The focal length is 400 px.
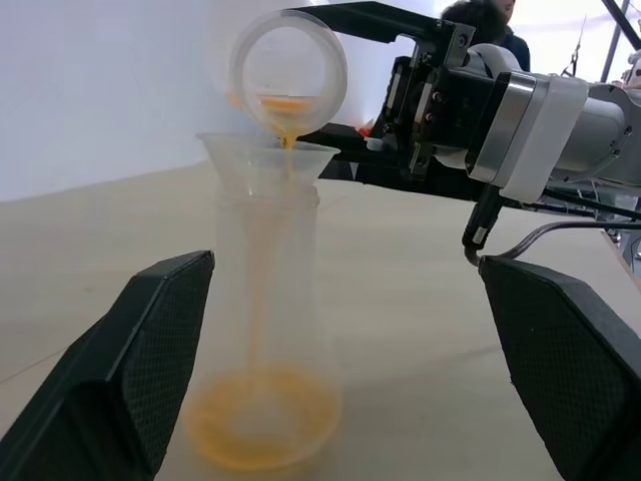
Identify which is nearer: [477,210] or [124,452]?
[124,452]

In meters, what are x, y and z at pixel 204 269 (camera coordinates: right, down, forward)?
(-0.028, 0.006, 0.095)

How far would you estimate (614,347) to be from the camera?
0.060m

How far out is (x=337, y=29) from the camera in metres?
0.178

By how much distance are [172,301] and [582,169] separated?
19.6 centimetres

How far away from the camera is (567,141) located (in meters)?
0.177

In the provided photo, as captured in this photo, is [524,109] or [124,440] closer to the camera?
[124,440]

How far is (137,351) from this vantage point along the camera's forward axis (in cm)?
6.2

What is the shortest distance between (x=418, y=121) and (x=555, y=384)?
0.132 m

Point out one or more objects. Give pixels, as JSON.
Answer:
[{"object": "clear funnel", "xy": [262, 161]}, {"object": "bottle", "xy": [265, 302]}]

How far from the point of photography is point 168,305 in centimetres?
7.2

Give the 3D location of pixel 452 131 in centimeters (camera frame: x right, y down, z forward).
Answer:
(5.8, -4.9, 17.4)

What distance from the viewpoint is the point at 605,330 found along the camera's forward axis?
64 millimetres

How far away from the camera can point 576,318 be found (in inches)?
2.62

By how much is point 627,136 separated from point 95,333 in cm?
22.8

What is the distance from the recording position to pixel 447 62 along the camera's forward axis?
172 millimetres

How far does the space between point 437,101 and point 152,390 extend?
0.152m
